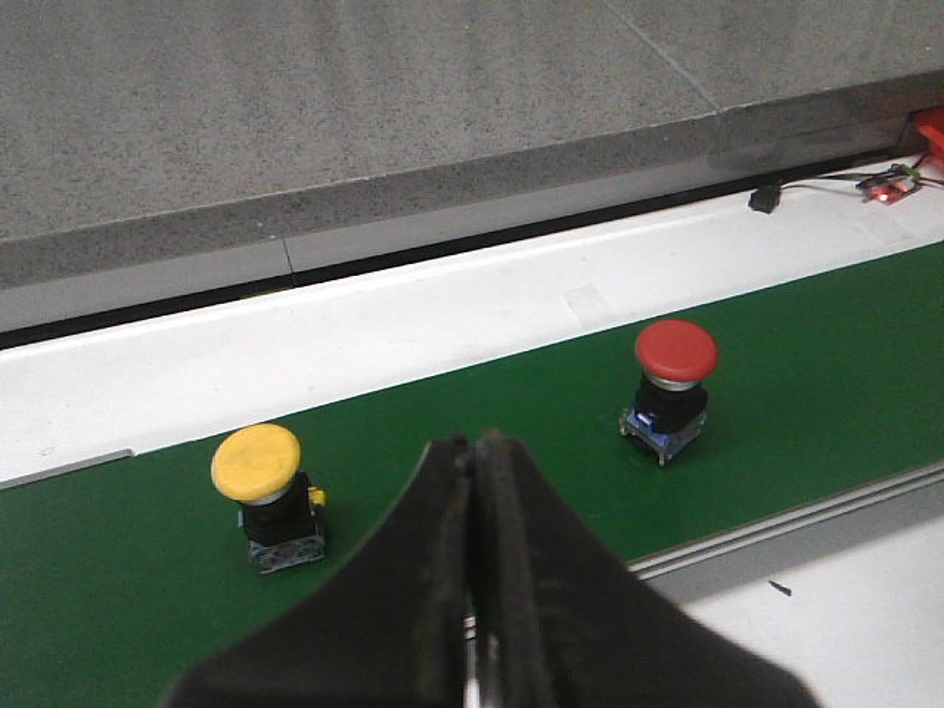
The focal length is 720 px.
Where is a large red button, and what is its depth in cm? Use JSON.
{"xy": [676, 350], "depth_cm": 34.0}
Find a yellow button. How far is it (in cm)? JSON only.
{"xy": [257, 460], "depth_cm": 31.0}
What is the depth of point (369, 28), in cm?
74.9
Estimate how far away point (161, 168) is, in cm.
57.0
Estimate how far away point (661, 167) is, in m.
0.637
